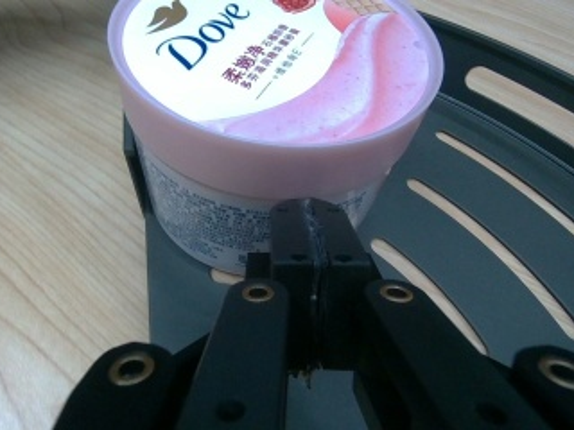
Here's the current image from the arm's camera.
The surface at (2, 343) appears at a camera distance of 0.121 m.
The surface at (49, 219) sits 0.149 m from the camera.
Looking at the surface at (79, 49) and the surface at (305, 214), the one further back is the surface at (79, 49).
